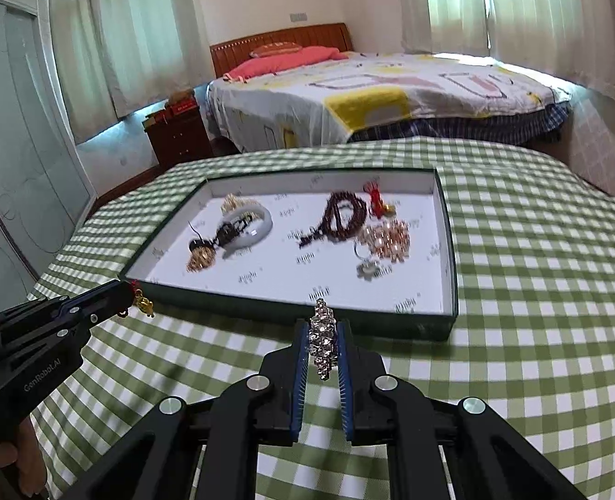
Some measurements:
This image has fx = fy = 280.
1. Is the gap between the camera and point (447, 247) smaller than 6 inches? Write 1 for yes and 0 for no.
0
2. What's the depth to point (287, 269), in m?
Around 0.273 meters.
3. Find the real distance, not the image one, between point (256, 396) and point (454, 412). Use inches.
Somewhere around 2.1 inches.
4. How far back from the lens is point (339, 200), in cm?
It's about 32.7 centimeters away.
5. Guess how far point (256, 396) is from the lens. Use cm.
6.9 centimeters, roughly.
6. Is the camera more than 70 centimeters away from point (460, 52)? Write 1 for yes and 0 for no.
1
